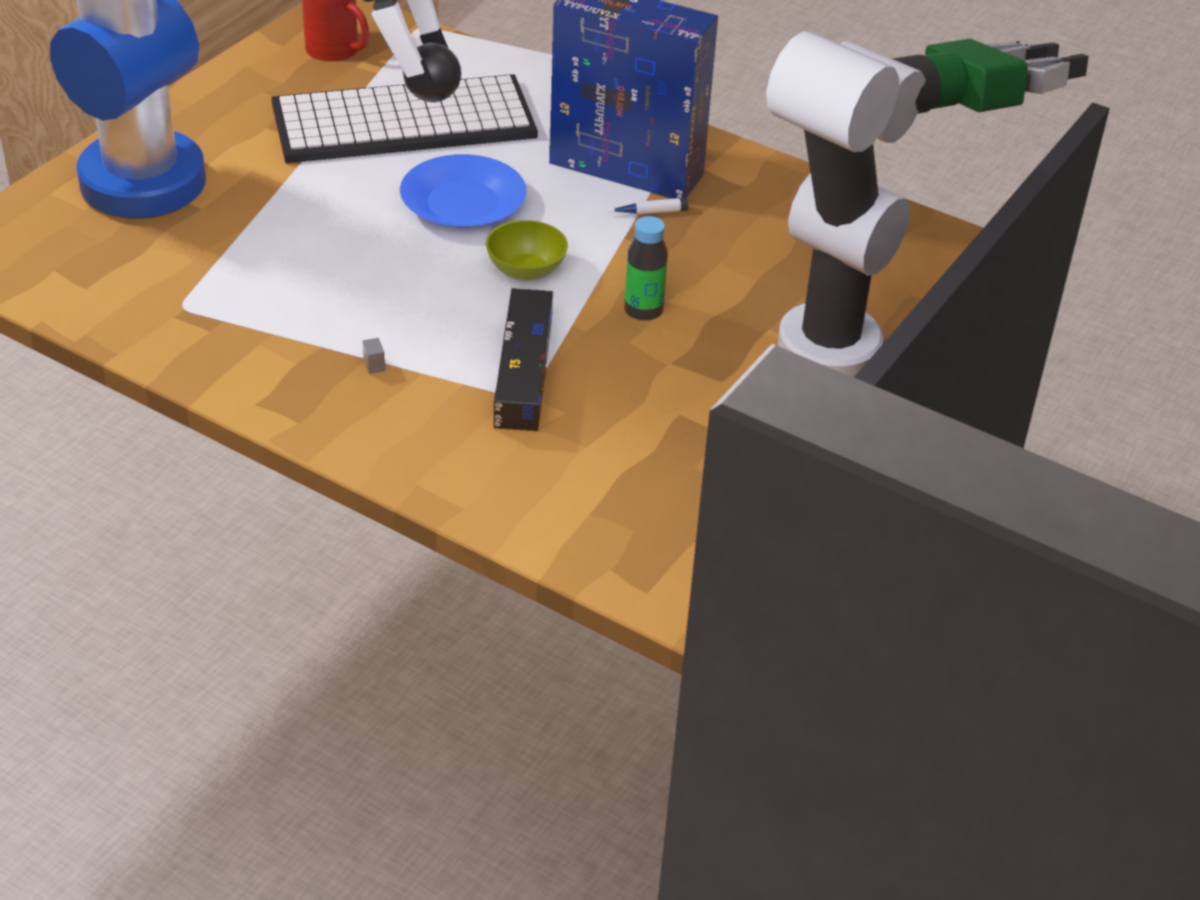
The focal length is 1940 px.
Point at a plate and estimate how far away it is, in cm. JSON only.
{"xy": [463, 190], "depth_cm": 222.4}
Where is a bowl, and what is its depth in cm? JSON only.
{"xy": [526, 249], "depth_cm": 213.9}
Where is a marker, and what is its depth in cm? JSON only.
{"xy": [653, 206], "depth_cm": 220.2}
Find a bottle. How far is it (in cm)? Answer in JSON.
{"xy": [646, 270], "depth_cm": 202.1}
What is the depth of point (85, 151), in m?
2.196
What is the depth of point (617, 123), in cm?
220.1
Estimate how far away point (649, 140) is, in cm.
219.8
